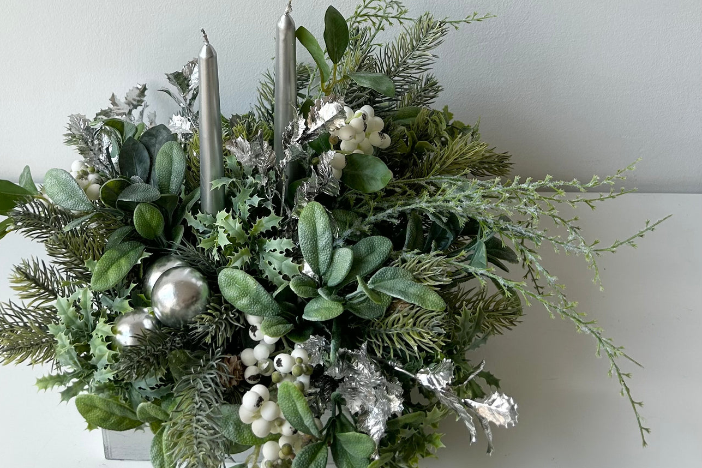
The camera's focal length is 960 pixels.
The physical width of the silver taper candle near (x=209, y=130) comes out to 21 mm.
The width of the silver foil holly leaf near (x=367, y=390) is 41 mm.
As far as I can tell, the silver taper candle near (x=209, y=130) is 844 mm from the camera.
The silver bauble near (x=179, y=295) measures 54 mm across.
The depth of the silver bauble near (x=179, y=295) is 825 mm.
Tip to tip, the silver foil holly leaf near (x=367, y=390) measures about 76 mm.
